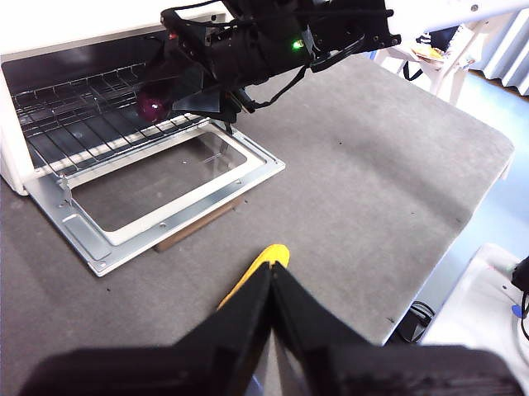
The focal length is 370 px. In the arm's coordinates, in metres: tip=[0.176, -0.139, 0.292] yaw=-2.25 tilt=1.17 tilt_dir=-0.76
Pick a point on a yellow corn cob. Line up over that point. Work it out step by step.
Yellow corn cob: at (278, 252)
Spot straight below the gripper: below the picture
Gap right in the picture: about 0.053 m
Gap up in the picture: about 0.207 m
Picture right, in the arm's axes = (cos(yaw), sin(yaw)) = (cos(-2.25), sin(-2.25)) = (-0.628, -0.778)
Picture up, in the arm's axes = (-sin(yaw), cos(yaw)) = (0.778, -0.628)
Move = gap right * picture right + gap up * picture up = 0.053 * (-0.628, -0.778) + 0.207 * (0.778, -0.628) = (0.128, -0.171) m
Target = tip + move = (0.176, -0.139) + (0.128, -0.171) = (0.304, -0.310) m
Length of the move = sqrt(0.128^2 + (-0.171)^2) = 0.214 m
Lined up to begin with (within 0.02 m)? 0.214 >= 0.02, so no
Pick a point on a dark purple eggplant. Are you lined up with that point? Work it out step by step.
Dark purple eggplant: at (153, 106)
Spot straight below the gripper: below the picture
Gap right in the picture: about -0.122 m
Gap up in the picture: about 0.366 m
Picture right, in the arm's axes = (cos(yaw), sin(yaw)) = (cos(-2.25), sin(-2.25)) = (-0.628, -0.778)
Picture up, in the arm's axes = (-sin(yaw), cos(yaw)) = (0.778, -0.628)
Move = gap right * picture right + gap up * picture up = -0.122 * (-0.628, -0.778) + 0.366 * (0.778, -0.628) = (0.361, -0.135) m
Target = tip + move = (0.176, -0.139) + (0.361, -0.135) = (0.537, -0.274) m
Length of the move = sqrt(0.361^2 + (-0.135)^2) = 0.385 m
Lined up (within 0.02 m)? 0.385 >= 0.02, so no
